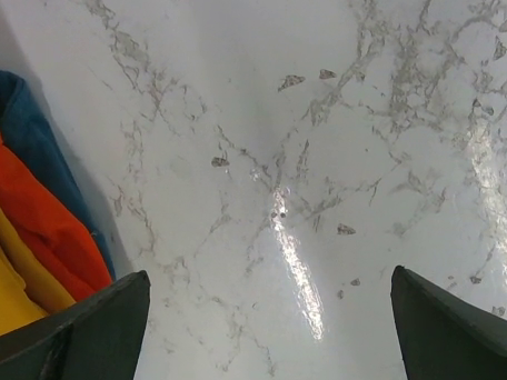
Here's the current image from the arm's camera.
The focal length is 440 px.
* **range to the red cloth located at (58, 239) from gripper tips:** 15 centimeters
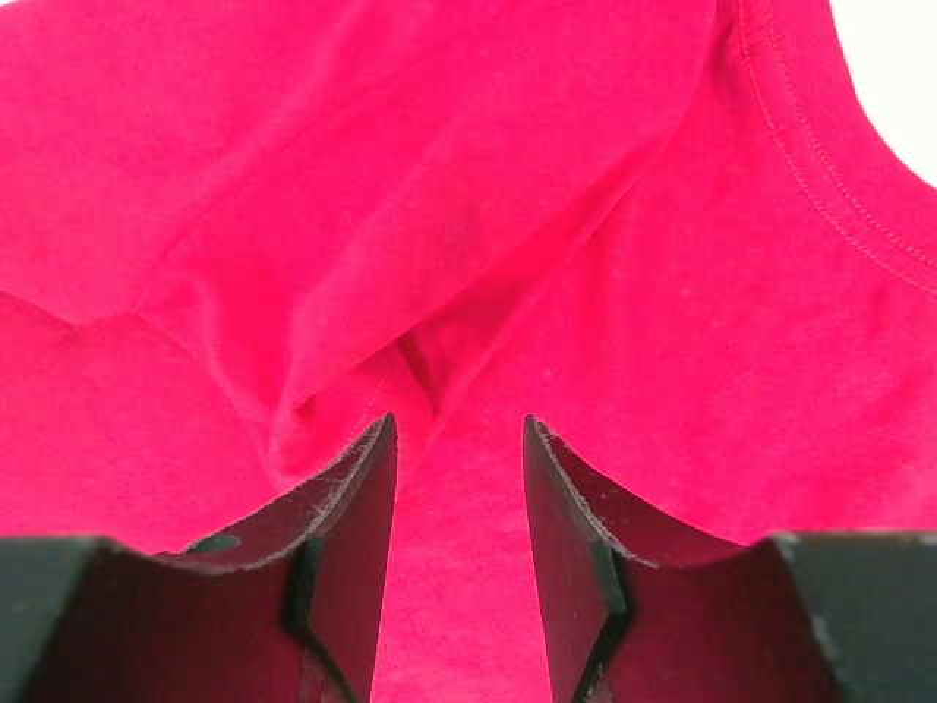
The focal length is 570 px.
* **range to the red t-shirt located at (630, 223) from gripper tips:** 9 centimeters
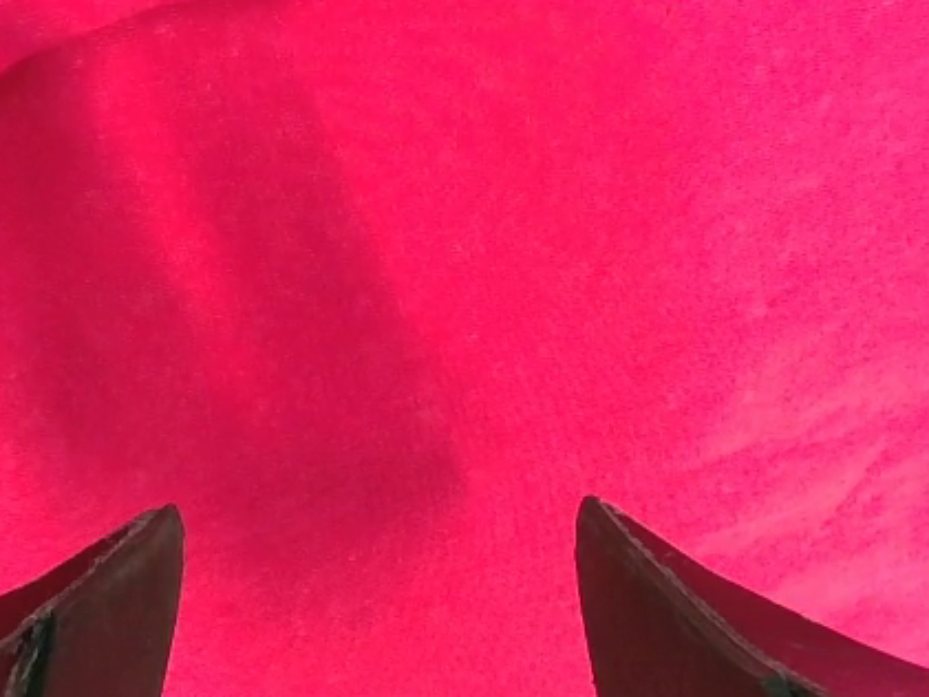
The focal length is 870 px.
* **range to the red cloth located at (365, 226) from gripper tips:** 5 centimeters
